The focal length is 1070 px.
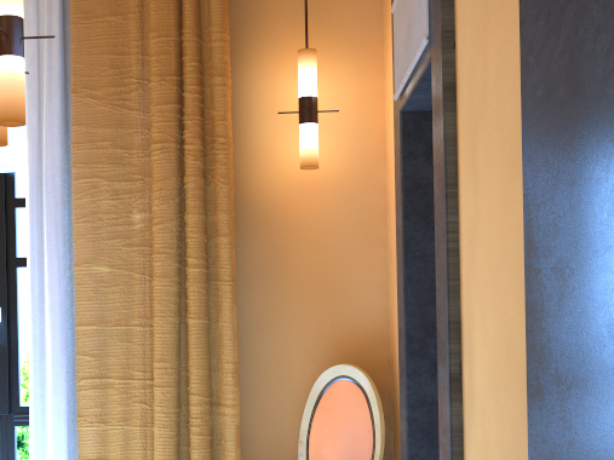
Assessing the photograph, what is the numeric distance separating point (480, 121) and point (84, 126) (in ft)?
8.32

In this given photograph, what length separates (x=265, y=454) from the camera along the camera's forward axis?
4991 millimetres

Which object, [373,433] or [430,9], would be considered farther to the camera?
[373,433]

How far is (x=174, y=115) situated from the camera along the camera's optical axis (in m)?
4.91

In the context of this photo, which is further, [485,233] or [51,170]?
[51,170]

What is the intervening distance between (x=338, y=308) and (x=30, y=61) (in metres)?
1.85

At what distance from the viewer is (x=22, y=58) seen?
320cm

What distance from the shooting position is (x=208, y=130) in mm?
4975

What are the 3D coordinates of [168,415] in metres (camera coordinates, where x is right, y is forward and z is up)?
(-0.62, 4.77, -0.84)

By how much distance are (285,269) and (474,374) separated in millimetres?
2167

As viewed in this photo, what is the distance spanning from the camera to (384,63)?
5169 mm

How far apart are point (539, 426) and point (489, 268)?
1.46 metres

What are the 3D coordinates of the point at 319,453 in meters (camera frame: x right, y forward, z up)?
(0.06, 4.80, -1.00)

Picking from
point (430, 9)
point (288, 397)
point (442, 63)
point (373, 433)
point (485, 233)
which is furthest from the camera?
point (288, 397)

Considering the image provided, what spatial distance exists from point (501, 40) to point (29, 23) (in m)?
3.03

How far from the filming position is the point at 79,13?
16.4 feet

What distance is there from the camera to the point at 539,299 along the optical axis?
1.33 meters

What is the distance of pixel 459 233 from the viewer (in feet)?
10.5

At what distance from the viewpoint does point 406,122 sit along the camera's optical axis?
4326 millimetres

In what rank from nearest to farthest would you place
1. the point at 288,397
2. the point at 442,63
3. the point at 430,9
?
the point at 442,63, the point at 430,9, the point at 288,397

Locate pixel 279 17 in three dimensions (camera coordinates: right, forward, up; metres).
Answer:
(-0.14, 5.18, 0.99)

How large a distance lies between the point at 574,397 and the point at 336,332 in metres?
3.89

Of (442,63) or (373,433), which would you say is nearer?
(442,63)
